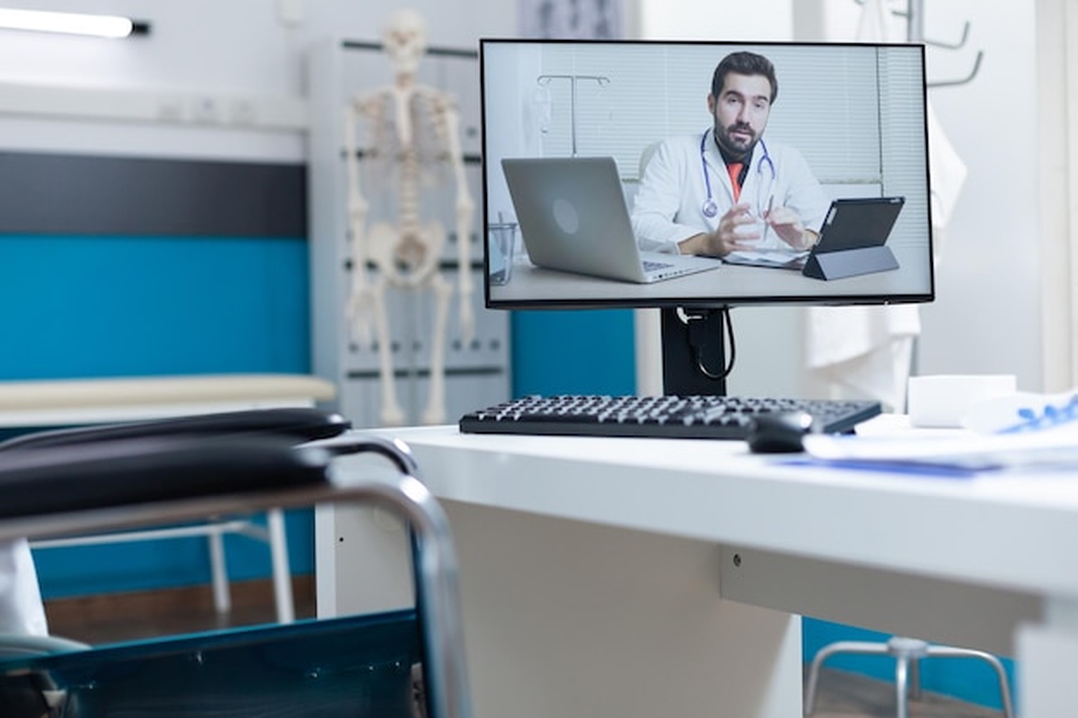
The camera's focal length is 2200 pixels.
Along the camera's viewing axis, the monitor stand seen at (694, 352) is 2905mm out.
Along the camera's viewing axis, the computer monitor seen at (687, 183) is 2829mm out.
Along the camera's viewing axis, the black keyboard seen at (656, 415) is 2431mm out.
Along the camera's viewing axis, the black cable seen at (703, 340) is 2901mm out.
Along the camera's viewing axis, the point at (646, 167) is 2836mm out.
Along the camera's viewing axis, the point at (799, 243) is 2828mm out.
